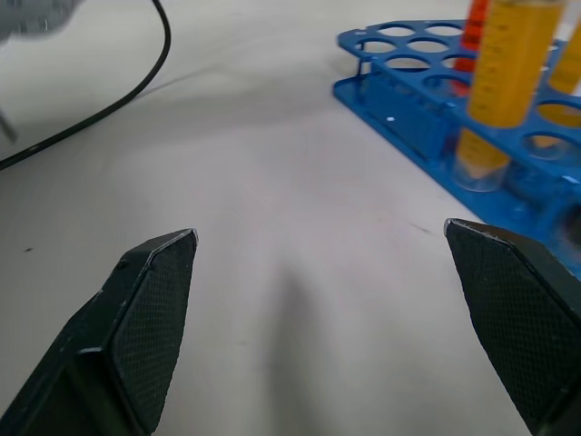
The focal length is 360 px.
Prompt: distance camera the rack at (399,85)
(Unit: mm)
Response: About 228 mm

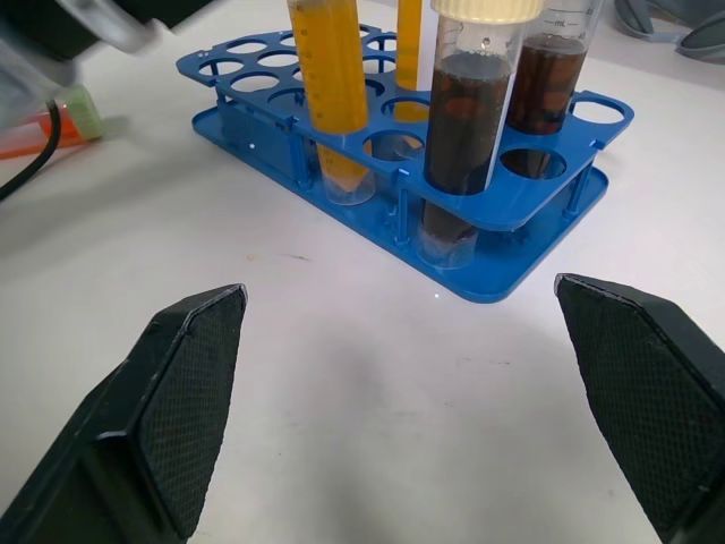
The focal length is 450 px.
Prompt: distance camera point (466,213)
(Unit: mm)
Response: About 171 mm

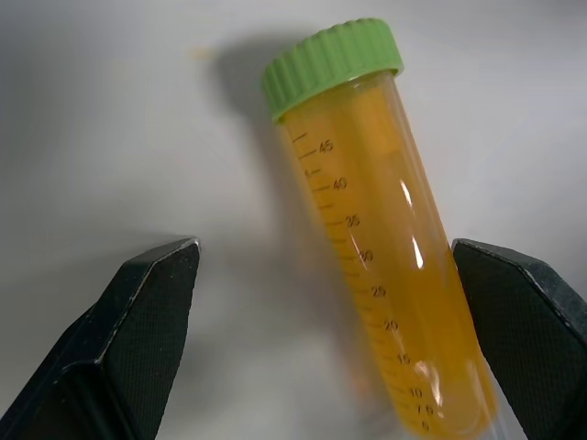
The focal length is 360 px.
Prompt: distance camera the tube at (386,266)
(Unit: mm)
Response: About 86 mm

